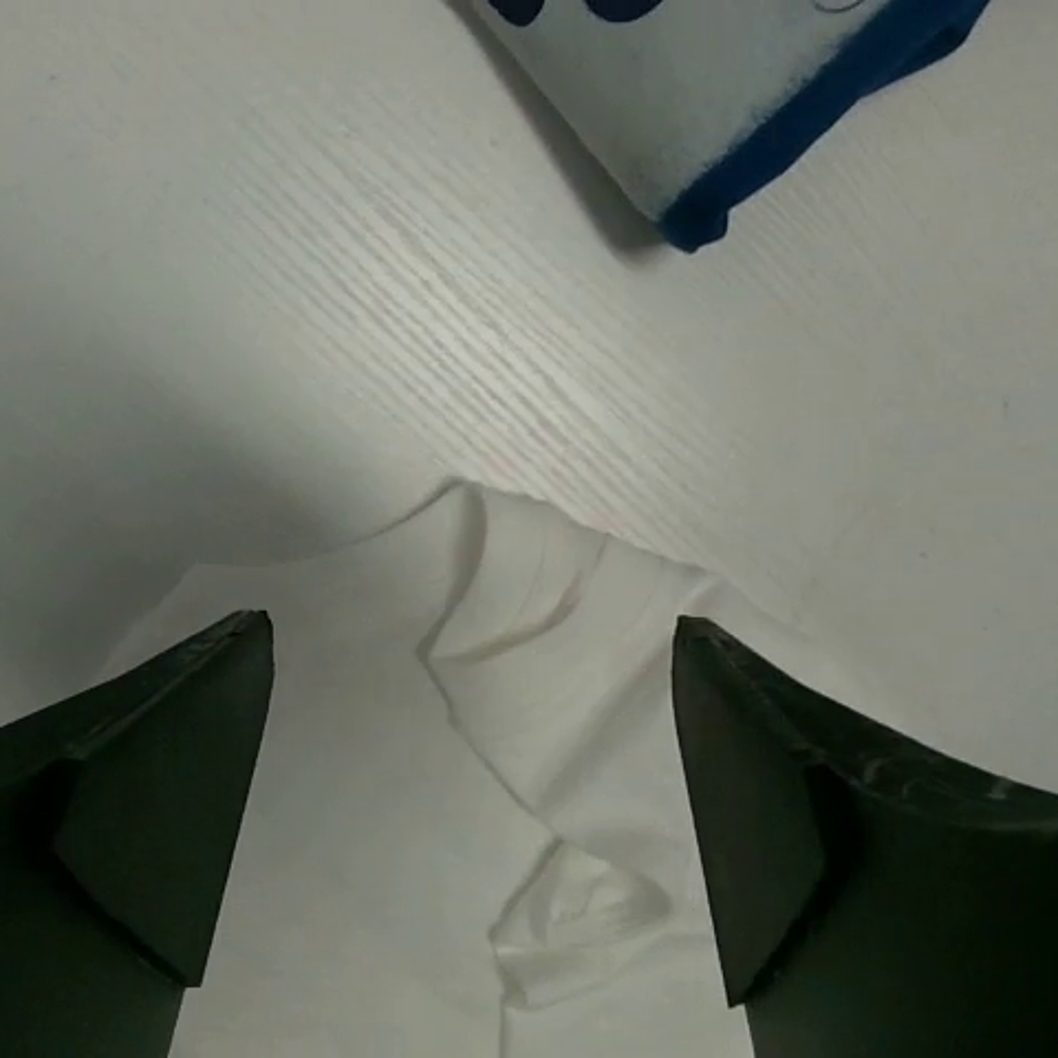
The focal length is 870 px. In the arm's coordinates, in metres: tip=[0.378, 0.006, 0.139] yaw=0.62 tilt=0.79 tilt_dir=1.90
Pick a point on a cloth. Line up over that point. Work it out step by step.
Cloth: pixel (699, 98)
Where the gripper would land: (373, 539)
Offset right in the image ≈ 0.078 m
Offset up in the image ≈ 0.118 m
Image right, in the arm's axes = (cos(yaw), sin(yaw)) = (cos(0.62), sin(0.62)) = (0.814, 0.581)
Image up, in the arm's axes = (-sin(yaw), cos(yaw)) = (-0.581, 0.814)
Move = offset right × image right + offset up × image up = 0.078 × (0.814, 0.581) + 0.118 × (-0.581, 0.814) = (-0.005, 0.141) m
New position = tip + move = (0.378, 0.006) + (-0.005, 0.141) = (0.373, 0.147) m
Length of the move = √((-0.005)² + 0.141²) = 0.141 m
Lined up before moving (within 0.02 m)? 0.141 ≥ 0.02, so no
